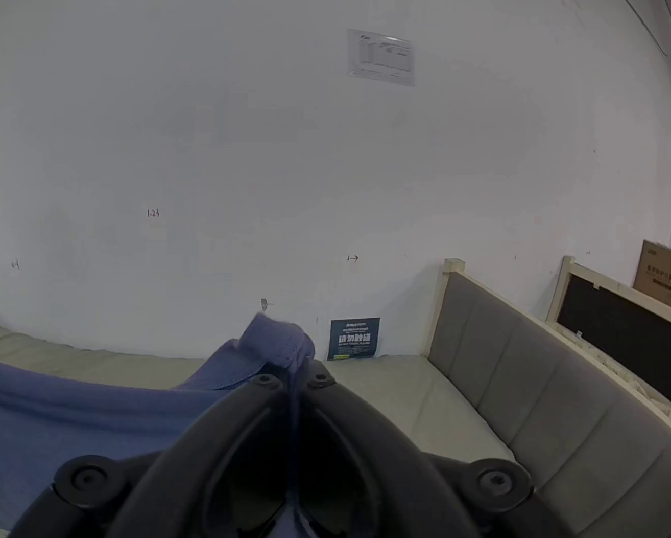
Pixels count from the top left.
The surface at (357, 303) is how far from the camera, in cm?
96.3 cm
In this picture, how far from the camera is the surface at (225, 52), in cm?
61.7 cm
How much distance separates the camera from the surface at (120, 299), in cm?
76.0 cm
